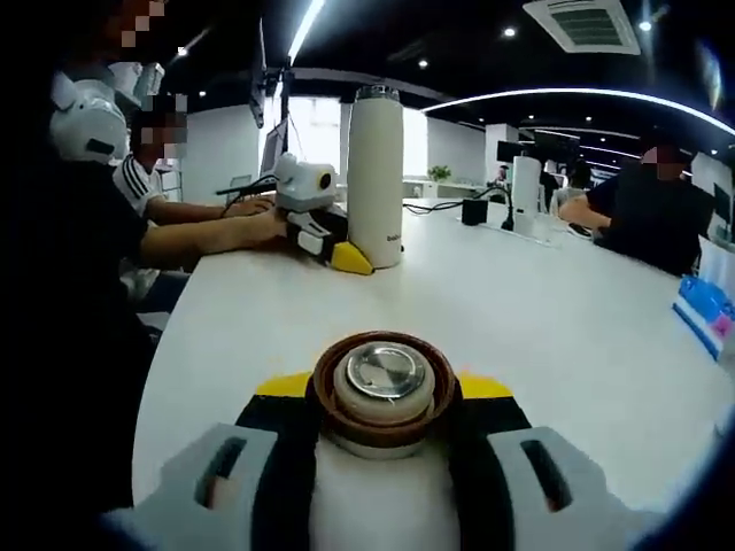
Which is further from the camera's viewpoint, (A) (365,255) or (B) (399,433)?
(A) (365,255)

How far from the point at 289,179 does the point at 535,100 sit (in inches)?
216.81

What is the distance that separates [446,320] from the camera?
183 millimetres

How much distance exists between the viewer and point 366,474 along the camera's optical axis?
7.3cm

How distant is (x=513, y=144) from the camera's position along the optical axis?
306.6cm

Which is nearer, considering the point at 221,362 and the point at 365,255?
the point at 221,362

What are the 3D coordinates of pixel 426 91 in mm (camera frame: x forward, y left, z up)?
(4018, -945, 3669)

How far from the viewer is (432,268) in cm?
28.7

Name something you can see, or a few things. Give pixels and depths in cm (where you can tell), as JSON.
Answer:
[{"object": "white water cup", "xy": [376, 178]}, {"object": "white table", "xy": [551, 310], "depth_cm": 18.6}]

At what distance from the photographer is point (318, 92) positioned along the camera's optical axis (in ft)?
12.410

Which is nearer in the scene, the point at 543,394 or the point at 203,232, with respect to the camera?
the point at 543,394

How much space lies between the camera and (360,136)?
234 millimetres

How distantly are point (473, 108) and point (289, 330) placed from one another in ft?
20.980

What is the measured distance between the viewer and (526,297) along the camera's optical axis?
8.35 inches

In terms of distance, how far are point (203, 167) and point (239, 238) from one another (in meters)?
4.383

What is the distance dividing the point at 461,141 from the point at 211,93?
5.808 metres

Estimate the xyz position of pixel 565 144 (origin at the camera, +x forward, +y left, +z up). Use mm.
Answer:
(1921, -2132, 1426)

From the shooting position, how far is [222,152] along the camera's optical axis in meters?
3.232
